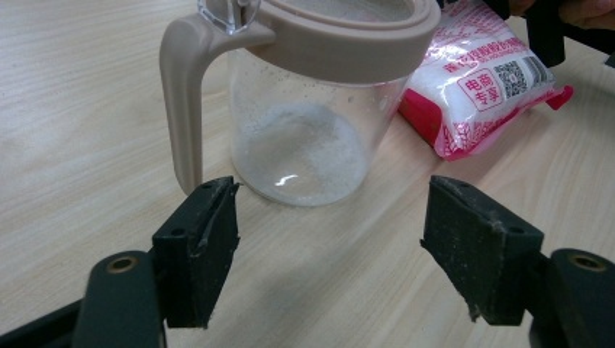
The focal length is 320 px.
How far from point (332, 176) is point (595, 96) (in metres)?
0.314

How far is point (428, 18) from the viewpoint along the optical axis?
0.108 metres

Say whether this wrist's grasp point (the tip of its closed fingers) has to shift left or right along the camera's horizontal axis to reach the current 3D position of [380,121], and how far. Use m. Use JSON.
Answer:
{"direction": "right", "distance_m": 0.020}

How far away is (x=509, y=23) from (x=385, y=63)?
0.393 metres

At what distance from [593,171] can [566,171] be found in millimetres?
24

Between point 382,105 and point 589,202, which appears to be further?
point 589,202

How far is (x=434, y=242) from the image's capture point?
0.295 ft

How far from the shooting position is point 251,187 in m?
0.161

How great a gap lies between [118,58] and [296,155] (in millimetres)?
165

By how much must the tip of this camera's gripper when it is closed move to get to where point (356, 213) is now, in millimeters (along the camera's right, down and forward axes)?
(16, 13, 50)

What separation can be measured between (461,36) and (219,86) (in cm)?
16.8

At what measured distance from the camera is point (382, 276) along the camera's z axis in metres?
0.143

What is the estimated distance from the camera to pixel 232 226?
96 millimetres

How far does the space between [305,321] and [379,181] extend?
0.089 meters

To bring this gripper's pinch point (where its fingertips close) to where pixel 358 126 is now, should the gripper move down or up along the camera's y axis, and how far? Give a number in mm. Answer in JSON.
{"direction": "up", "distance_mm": 26}

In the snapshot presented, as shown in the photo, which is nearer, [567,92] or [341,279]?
[341,279]

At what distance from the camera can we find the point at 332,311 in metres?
0.129

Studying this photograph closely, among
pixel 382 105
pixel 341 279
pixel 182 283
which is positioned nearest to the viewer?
pixel 182 283

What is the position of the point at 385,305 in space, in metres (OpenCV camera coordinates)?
(0.033, 0.056, 0.135)

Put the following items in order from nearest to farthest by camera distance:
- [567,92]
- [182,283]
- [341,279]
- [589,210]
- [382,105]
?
[182,283] < [382,105] < [341,279] < [589,210] < [567,92]

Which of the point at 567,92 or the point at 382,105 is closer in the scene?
the point at 382,105

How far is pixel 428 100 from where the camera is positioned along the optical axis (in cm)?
19.1

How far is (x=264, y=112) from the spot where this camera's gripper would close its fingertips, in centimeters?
4.1

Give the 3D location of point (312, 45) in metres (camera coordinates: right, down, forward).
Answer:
(0.001, -0.038, 0.093)

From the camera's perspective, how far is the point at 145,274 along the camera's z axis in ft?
0.207

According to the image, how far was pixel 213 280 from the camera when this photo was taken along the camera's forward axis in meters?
0.078

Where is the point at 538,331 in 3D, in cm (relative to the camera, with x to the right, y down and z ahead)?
(4.5, 3.1, 6.1)
